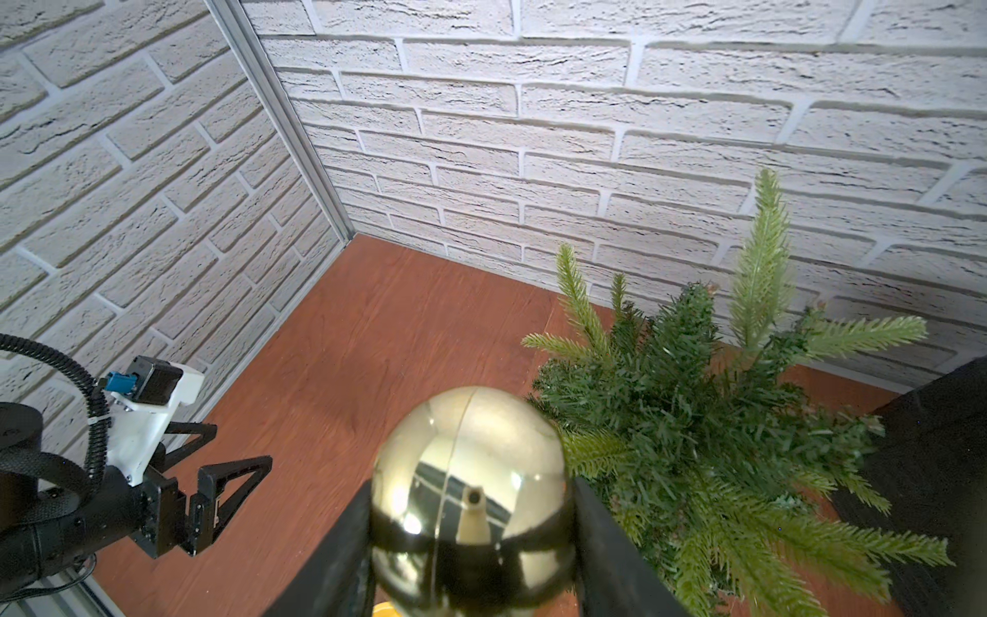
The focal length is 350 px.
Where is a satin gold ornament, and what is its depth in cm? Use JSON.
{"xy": [471, 512], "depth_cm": 6.9}
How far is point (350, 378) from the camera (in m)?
0.629
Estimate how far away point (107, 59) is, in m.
0.418
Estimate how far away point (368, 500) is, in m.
0.086
